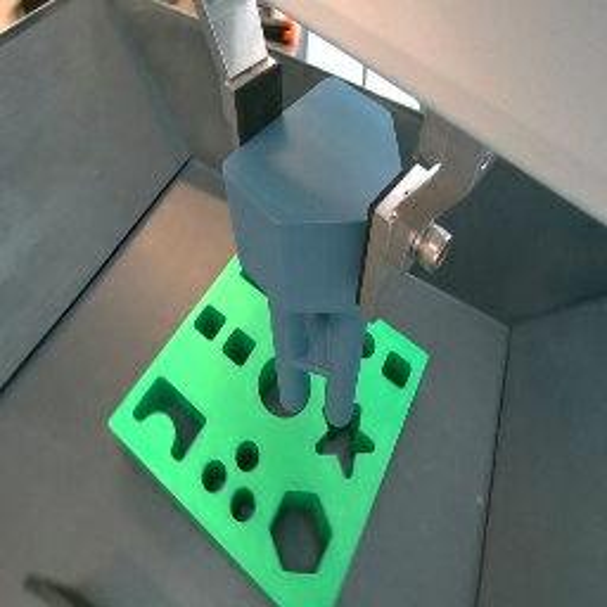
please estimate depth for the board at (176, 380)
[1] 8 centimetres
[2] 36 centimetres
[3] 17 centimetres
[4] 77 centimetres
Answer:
2
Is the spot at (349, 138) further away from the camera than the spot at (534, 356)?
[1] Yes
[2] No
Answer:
2
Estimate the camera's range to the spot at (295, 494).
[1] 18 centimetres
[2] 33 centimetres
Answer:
2
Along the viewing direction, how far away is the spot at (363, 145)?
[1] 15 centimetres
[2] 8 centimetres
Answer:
1
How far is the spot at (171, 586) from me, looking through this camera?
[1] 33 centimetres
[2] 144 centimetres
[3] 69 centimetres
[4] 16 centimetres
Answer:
1
